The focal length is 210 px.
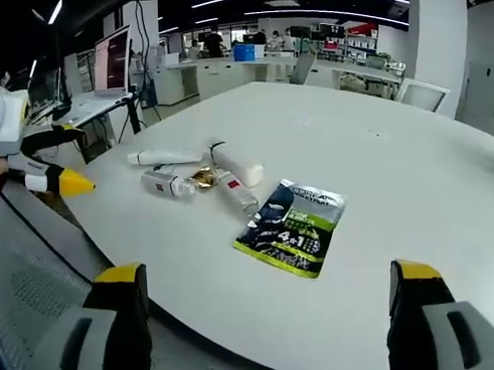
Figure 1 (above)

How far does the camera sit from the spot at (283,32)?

4.65 meters.

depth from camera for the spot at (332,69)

1.95 meters.

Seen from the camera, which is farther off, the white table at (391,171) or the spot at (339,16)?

The spot at (339,16).

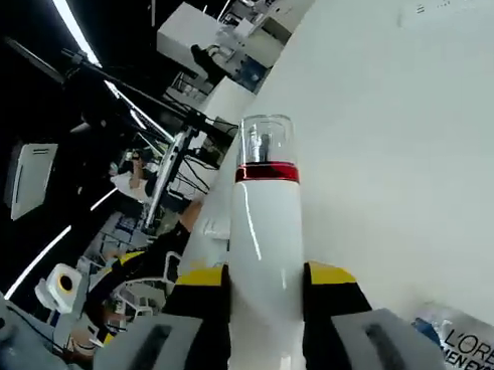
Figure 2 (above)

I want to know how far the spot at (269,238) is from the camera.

0.10 meters.

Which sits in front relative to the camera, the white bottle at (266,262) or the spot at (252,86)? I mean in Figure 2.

The white bottle at (266,262).

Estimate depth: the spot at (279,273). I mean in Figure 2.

0.09 meters.

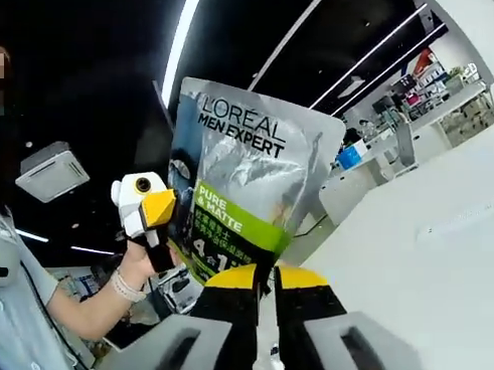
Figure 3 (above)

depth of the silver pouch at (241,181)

0.12 meters.

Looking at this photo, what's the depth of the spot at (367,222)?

0.69 meters.

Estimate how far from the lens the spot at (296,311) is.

0.07 meters.

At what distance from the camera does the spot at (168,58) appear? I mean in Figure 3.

1.63 meters.

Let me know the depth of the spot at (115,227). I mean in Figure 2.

3.86 meters.

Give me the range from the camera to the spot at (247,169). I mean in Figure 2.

0.11 meters.

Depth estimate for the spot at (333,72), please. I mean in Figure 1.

2.00 meters.

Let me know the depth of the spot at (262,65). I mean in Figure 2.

3.39 meters.

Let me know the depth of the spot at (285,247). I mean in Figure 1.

0.26 meters.

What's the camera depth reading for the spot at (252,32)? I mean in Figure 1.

4.73 meters.

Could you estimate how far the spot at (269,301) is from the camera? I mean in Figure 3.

0.59 meters.

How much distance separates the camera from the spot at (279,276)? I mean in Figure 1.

0.23 meters.

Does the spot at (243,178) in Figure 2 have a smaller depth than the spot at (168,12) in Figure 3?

Yes.

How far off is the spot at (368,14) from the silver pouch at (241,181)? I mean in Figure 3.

3.92 meters.

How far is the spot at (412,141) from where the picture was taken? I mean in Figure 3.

1.40 meters.

